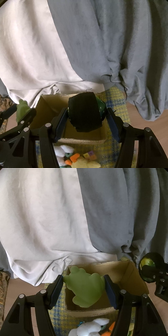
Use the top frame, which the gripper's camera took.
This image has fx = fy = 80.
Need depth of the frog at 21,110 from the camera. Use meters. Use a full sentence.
The estimated depth of the frog at 21,110 from the camera is 0.114 m.

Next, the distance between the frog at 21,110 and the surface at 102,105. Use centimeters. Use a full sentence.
The segment joining the frog at 21,110 and the surface at 102,105 has a length of 14.9 cm.

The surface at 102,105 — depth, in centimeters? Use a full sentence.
The camera is separated from the surface at 102,105 by 10.1 cm.

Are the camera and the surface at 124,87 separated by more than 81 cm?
No.

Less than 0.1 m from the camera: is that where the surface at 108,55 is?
No.

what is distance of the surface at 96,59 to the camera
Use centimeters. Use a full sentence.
Looking through the camera, the surface at 96,59 is about 28.3 cm away.

